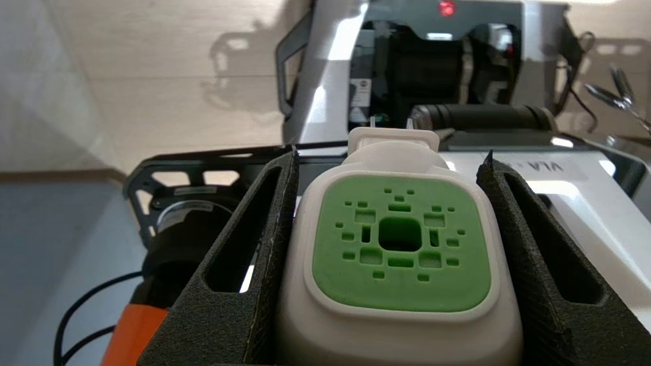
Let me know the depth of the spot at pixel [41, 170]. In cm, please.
Approximately 127.2 cm
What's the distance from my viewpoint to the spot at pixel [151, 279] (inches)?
Approximately 14.5 in
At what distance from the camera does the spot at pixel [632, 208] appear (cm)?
Approximately 35.1 cm
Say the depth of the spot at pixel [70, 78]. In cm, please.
Approximately 107.5 cm
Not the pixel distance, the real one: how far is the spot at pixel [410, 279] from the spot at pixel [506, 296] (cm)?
Approximately 1.8 cm
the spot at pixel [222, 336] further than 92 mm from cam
Nope
